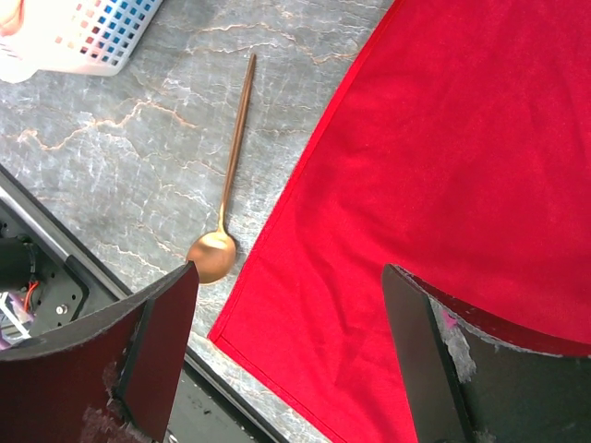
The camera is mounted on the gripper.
Seen from the camera, pixel x=408, y=197 lies at a depth of eleven inches.
Pixel x=173, y=388 and pixel x=362, y=252 differ in depth, and the closer of them is pixel x=173, y=388.
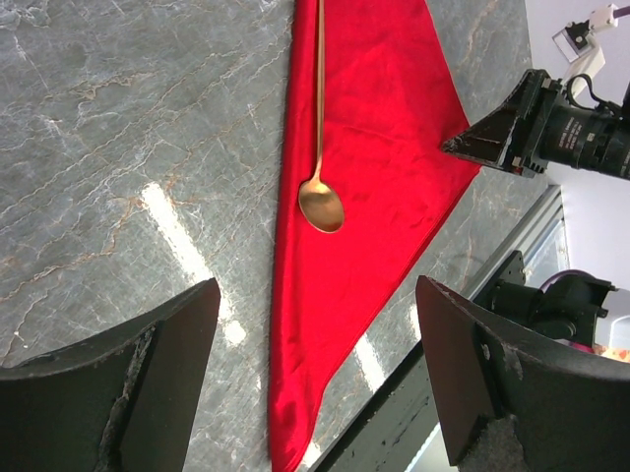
Seen from the camera, pixel x=18, y=257 lies at a depth of nine inches.
Pixel x=495, y=298 and pixel x=397, y=101 differ in depth, and the closer of them is pixel x=397, y=101.
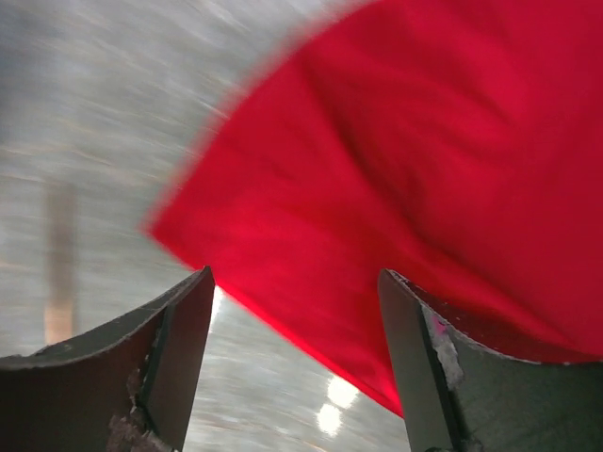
Seen from the camera, pixel x=429, y=311 lies at a depth of four inches.
Pixel x=50, y=304 and pixel x=438, y=36 differ in depth, and the closer of them is pixel x=438, y=36.
